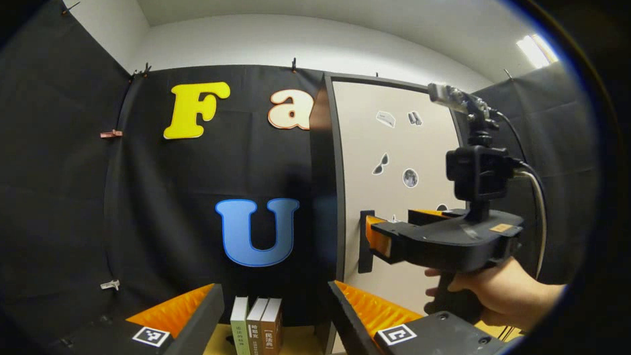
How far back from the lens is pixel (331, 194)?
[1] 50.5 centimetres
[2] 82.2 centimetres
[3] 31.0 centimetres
[1] 50.5 centimetres
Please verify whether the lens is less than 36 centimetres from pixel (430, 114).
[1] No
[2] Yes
[1] No
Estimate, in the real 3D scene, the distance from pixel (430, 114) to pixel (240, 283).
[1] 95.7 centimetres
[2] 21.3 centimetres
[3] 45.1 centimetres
[1] 95.7 centimetres
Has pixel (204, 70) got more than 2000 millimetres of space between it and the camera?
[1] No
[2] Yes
[1] No
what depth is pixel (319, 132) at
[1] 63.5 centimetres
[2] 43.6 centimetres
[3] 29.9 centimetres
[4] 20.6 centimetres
[1] 63.5 centimetres
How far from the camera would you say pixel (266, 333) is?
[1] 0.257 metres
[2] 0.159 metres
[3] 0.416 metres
[3] 0.416 metres
